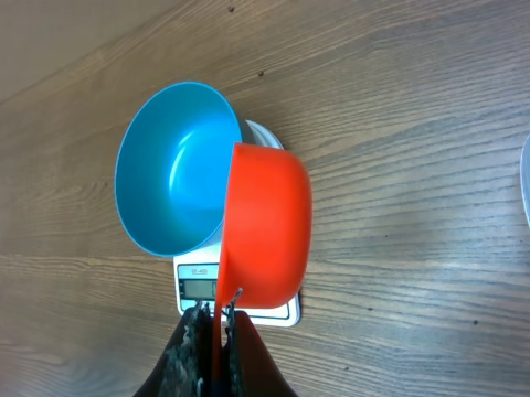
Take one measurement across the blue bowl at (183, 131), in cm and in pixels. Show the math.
Physical size ≈ 16.6 cm
Opposite edges: (154, 253), (195, 82)
Size in pixels = sqrt((195 - 154)^2 + (253 - 82)^2) = 176 px
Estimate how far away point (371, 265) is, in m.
0.316
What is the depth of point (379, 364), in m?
0.301
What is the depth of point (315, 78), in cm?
37.7
